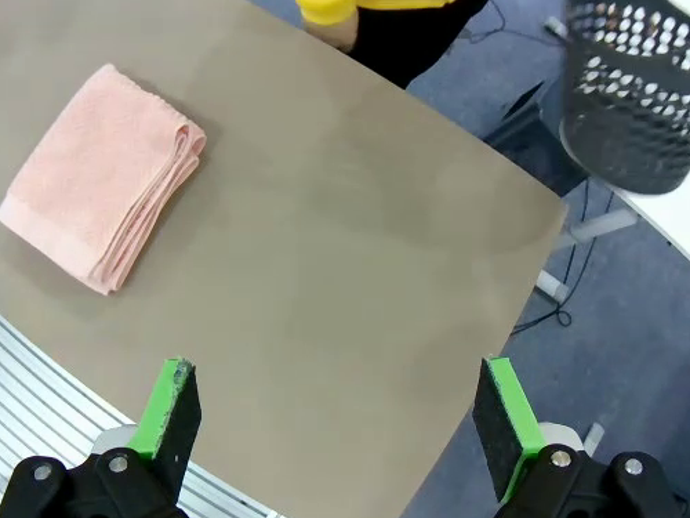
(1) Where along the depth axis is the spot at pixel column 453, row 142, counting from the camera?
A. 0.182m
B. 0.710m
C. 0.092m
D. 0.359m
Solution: B. 0.710m
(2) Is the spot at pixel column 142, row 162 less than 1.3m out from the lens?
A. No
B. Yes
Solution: B. Yes
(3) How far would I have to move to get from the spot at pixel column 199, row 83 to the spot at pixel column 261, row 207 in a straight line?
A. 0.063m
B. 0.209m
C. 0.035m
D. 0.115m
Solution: B. 0.209m
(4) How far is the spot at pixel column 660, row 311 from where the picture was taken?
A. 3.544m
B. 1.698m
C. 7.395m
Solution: B. 1.698m
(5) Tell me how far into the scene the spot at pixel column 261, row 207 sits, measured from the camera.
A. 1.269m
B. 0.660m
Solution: B. 0.660m
